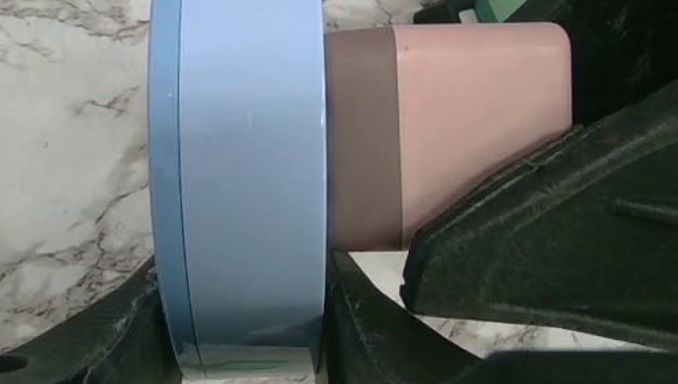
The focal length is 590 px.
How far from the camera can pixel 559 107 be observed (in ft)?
0.357

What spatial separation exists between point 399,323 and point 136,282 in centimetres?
5.0

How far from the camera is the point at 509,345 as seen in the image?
1.314ft

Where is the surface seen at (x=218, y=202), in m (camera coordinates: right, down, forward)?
(-0.019, 0.002, 0.091)

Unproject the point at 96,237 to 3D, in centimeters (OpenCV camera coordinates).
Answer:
(-11.0, 2.0, 25.8)

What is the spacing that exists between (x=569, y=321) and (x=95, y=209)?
0.214m

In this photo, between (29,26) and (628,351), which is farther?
(29,26)

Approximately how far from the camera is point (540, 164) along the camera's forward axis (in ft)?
0.332

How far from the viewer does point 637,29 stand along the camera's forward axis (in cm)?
13.7

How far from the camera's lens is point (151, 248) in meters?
0.272

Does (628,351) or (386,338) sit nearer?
(628,351)

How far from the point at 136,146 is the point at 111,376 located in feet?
0.728

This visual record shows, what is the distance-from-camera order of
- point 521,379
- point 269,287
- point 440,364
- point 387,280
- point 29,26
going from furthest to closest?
point 387,280 > point 29,26 > point 269,287 > point 440,364 > point 521,379

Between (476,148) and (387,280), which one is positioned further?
(387,280)

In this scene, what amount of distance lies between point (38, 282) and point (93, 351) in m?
0.191

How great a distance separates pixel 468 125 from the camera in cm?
10.6

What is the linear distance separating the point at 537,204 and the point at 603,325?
28 millimetres

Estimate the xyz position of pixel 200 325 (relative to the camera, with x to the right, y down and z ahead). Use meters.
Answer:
(-0.024, 0.023, 0.100)

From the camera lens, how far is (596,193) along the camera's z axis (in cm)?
10.0

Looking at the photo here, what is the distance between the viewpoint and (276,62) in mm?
91

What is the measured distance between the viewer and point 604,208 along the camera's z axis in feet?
0.331

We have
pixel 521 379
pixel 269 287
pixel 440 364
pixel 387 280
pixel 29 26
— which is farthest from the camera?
pixel 387 280

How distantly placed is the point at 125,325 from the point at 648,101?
0.089 meters
